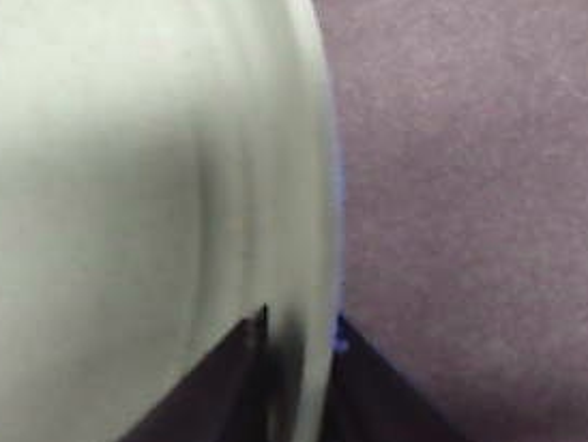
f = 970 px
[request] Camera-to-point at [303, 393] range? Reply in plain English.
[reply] In camera coordinates, the point at [303, 393] has a depth of 4.9 inches.
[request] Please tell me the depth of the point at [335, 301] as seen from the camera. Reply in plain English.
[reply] The distance between the lens and the point at [335, 301] is 5.0 inches.
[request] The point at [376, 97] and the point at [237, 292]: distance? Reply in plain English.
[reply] The distance of the point at [376, 97] from the point at [237, 292] is about 5.2 inches.
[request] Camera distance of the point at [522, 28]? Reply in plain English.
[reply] In camera coordinates, the point at [522, 28] has a depth of 10.2 inches.
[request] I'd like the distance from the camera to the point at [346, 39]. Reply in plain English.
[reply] The estimated depth of the point at [346, 39] from the camera is 11.1 inches.
